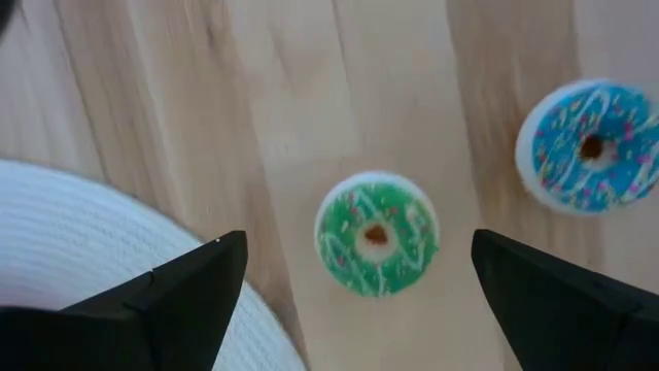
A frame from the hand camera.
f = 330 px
Suppose the picture is mirrored top-to-bottom. Is the tiny blue donut at (589,146) then to the right or left of the tiny green-iced donut at (378,236)?
right
Would the tiny green-iced donut at (378,236) have a bigger row number than the tiny blue donut at (589,146) in an image array where row 0 is the top?
yes
